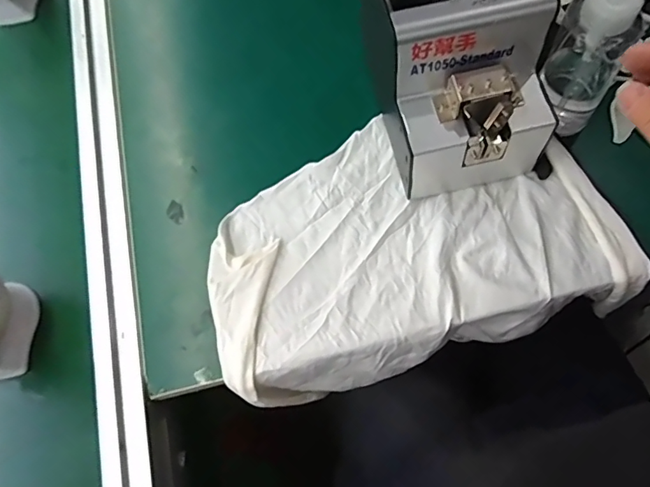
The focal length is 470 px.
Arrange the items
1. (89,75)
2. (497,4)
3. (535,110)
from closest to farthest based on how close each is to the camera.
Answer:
(497,4) → (535,110) → (89,75)

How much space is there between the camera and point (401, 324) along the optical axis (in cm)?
40.7

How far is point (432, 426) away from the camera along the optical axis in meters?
0.495

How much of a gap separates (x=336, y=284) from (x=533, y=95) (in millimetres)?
232

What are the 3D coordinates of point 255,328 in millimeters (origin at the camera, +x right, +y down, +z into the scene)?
(-58, 77, 419)

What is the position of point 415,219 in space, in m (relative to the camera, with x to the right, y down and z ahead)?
(0.088, -0.021, 0.441)

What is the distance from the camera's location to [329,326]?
16.31 inches

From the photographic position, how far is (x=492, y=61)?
37.4 cm

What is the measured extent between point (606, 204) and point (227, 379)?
14.81 inches

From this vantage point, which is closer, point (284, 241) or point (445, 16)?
point (445, 16)

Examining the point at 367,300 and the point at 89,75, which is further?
the point at 89,75

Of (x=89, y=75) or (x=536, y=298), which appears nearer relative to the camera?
(x=536, y=298)

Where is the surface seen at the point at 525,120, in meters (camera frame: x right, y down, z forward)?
(0.167, -0.100, 0.380)

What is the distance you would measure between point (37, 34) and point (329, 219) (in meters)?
0.429

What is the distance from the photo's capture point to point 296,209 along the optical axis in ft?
1.522

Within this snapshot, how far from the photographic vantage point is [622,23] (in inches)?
13.64

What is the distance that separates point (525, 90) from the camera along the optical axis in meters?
0.384

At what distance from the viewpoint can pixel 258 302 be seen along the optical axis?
1.404 feet

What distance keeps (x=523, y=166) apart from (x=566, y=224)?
0.224ft

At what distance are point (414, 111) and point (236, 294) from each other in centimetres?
22.1

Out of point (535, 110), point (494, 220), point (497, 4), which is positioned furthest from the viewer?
point (494, 220)

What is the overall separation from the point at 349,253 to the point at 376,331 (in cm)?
7.9

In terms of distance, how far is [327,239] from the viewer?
0.444m
